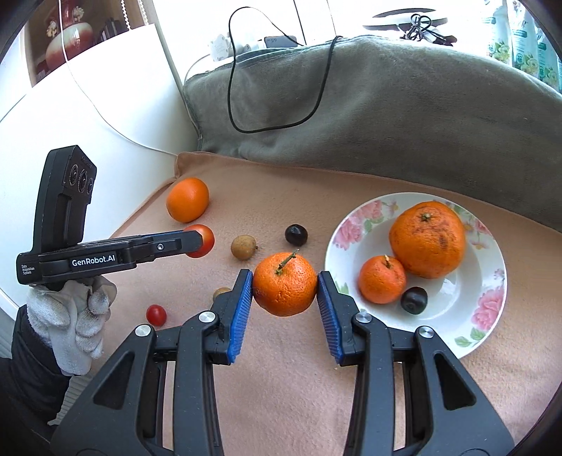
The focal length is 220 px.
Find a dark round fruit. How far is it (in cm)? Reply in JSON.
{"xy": [295, 233], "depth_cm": 22.9}
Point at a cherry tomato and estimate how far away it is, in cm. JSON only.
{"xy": [157, 315], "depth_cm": 18.9}
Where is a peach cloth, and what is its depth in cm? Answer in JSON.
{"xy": [283, 399], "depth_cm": 12.5}
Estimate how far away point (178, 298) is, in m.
0.22
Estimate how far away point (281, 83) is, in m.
0.24
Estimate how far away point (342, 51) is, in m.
0.18
